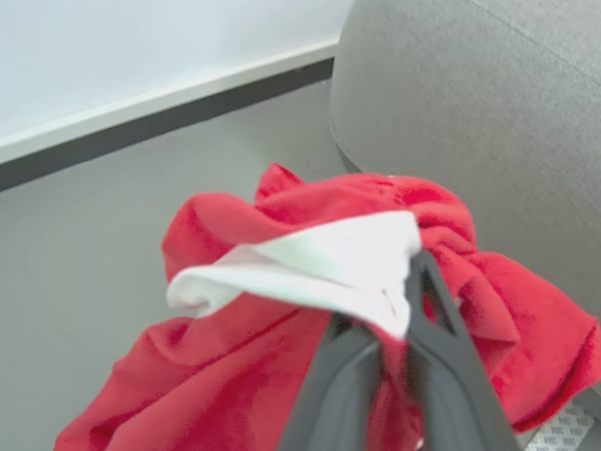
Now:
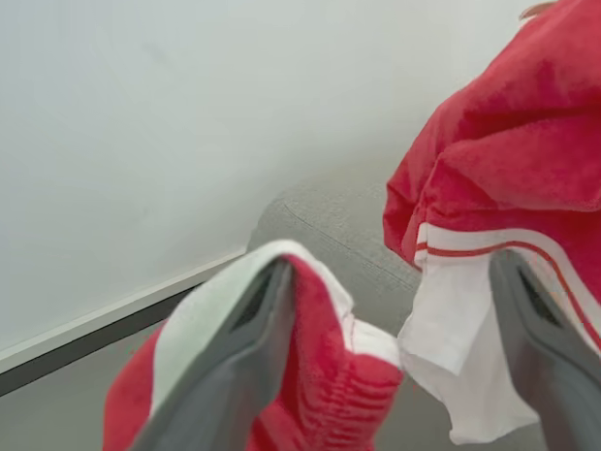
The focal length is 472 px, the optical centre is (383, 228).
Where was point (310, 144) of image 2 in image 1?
out of view
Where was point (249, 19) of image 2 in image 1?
out of view
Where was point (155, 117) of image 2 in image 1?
out of view
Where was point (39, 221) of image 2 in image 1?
out of view
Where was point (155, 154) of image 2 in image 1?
out of view
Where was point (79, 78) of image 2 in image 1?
out of view
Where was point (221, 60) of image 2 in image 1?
out of view
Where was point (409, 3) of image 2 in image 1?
out of view
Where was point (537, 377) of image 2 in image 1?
on the gripper
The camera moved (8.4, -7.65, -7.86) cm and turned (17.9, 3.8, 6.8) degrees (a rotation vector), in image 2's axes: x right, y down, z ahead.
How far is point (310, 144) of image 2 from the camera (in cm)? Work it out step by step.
Same point in image 1: out of view, so can't triangulate
Depth by eye ≈ 88.4 cm
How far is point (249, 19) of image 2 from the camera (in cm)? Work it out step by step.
Same point in image 1: out of view, so can't triangulate
Depth by eye ≈ 67.8 cm
